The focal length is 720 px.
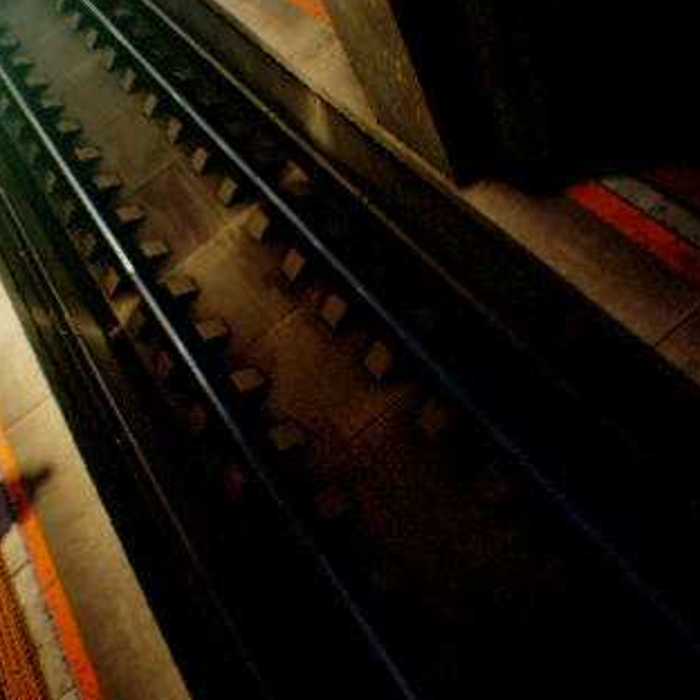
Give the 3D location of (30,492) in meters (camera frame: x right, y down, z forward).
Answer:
(-3.10, 1.43, 7.30)

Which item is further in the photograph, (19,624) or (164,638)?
(19,624)

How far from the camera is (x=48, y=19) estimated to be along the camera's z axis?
15.8 meters

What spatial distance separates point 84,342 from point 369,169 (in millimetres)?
4171

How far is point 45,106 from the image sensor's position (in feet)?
44.6

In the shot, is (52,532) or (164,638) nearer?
(164,638)

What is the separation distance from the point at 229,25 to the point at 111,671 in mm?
9278

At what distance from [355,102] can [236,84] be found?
3630 mm

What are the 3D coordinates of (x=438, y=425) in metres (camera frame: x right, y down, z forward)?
(0.91, 0.78, 7.15)

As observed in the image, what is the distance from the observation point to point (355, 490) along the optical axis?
727cm

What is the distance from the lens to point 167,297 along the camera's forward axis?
9672 mm

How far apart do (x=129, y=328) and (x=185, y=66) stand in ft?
17.5

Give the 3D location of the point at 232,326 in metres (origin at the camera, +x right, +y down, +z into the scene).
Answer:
(-1.42, -0.25, 9.20)

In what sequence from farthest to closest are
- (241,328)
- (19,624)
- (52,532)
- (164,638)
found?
(241,328)
(52,532)
(19,624)
(164,638)

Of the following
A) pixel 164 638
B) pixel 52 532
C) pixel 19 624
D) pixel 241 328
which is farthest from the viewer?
pixel 241 328

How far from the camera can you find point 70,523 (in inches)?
271

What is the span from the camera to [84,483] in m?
7.08

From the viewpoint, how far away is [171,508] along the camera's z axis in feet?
24.7

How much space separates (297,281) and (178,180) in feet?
10.7

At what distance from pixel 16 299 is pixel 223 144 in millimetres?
3469

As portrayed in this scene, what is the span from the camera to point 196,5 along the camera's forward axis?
1238cm

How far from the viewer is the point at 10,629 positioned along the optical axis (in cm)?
648
